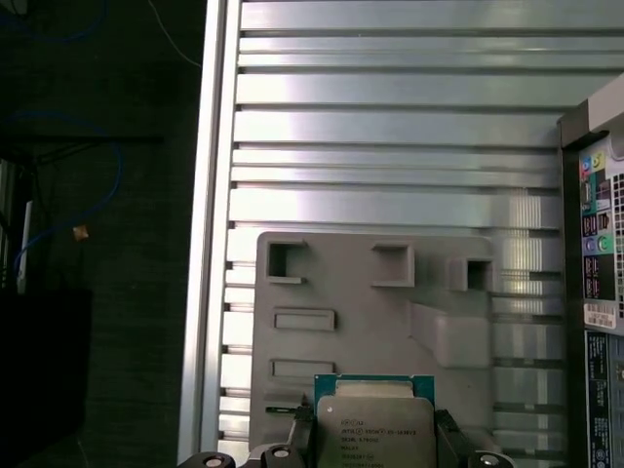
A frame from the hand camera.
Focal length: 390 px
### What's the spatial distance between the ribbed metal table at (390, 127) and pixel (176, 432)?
~110.4 centimeters

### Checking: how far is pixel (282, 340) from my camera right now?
35.3 centimeters.

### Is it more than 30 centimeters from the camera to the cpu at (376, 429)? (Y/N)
N

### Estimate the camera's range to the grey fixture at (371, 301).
It's 35.2 centimeters away.

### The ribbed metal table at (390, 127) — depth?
About 37.2 centimeters.

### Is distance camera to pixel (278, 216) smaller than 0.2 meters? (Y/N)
N

